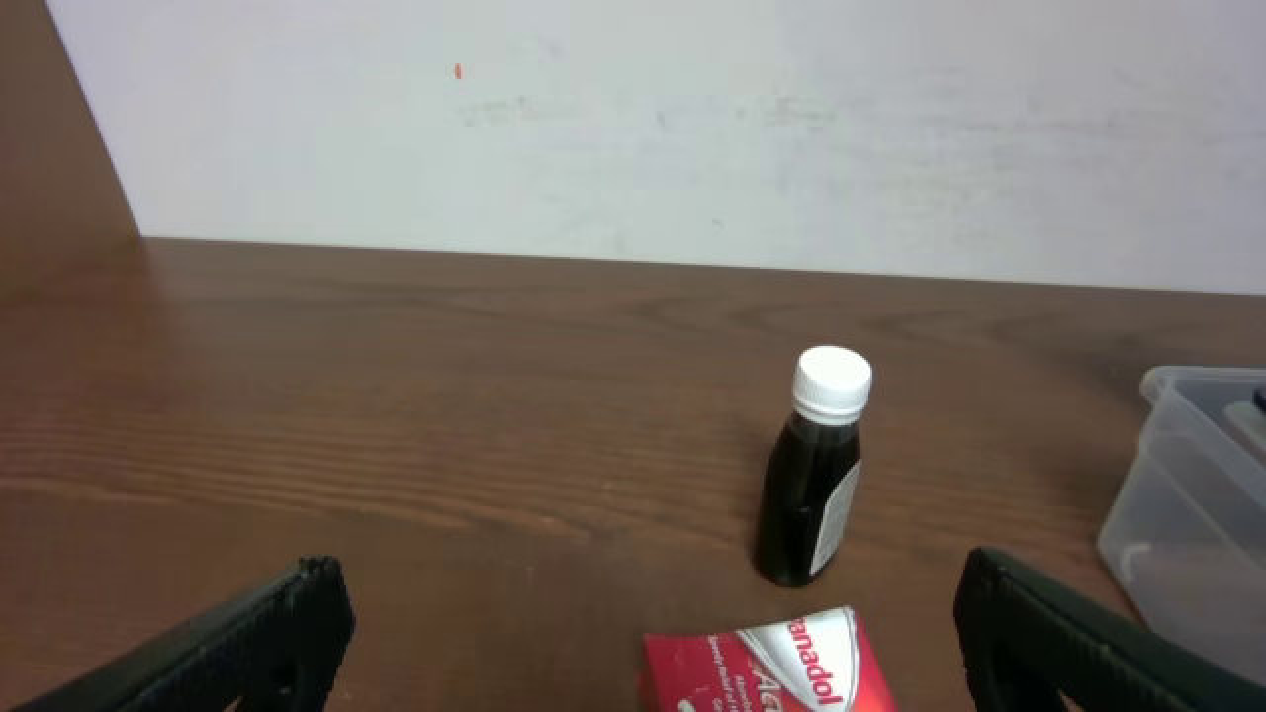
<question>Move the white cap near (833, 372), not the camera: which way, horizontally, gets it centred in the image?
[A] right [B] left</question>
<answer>[B]</answer>
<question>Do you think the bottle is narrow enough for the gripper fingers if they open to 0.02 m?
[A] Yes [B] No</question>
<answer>[B]</answer>
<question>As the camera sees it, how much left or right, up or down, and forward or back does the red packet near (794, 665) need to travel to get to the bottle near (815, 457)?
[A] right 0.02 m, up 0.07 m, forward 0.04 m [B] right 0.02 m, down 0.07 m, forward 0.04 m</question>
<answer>[A]</answer>
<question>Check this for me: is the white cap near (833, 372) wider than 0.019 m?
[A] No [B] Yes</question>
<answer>[B]</answer>
